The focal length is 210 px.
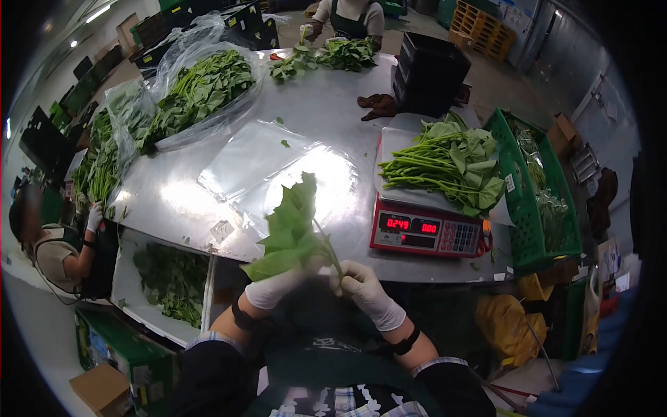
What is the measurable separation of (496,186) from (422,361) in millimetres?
387

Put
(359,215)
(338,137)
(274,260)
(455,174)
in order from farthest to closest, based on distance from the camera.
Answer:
(338,137) > (359,215) > (455,174) > (274,260)

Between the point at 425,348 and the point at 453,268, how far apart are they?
23.9 centimetres

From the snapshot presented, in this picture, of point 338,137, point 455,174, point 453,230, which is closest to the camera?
point 455,174

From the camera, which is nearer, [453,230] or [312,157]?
[453,230]

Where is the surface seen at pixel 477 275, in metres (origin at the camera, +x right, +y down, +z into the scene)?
(0.431, 0.193, 0.456)

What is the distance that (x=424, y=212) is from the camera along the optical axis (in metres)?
0.447

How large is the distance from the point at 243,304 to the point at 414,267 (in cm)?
40.1

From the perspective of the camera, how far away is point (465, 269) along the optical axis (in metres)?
0.469

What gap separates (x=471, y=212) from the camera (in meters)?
0.363

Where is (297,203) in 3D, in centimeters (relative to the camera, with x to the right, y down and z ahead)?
(-3.0, -0.2, 25.9)

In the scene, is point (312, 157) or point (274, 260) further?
point (312, 157)

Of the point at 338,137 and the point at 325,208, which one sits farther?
the point at 338,137

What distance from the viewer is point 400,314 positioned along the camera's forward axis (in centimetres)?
33.2

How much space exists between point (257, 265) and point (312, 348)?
23.0cm

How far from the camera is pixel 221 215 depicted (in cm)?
55.3

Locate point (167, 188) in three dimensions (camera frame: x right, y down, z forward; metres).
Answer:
(-0.537, -0.060, 0.599)

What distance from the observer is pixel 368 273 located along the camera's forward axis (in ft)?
1.097

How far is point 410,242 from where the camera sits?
47.0 centimetres

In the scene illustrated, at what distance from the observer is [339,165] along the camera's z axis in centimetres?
59.9

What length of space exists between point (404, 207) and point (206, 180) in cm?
57.2

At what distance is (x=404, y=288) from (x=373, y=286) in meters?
0.495

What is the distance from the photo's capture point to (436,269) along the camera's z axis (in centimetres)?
47.6
